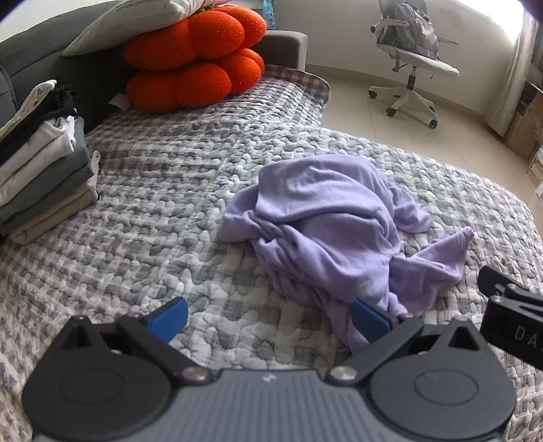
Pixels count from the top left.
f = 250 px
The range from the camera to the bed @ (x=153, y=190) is 352 mm.
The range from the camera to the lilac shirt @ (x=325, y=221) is 218 mm.
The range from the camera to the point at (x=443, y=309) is 212 mm.
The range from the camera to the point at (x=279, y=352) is 192 mm.
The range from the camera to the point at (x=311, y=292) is 211 mm.
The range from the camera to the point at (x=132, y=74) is 536 mm.
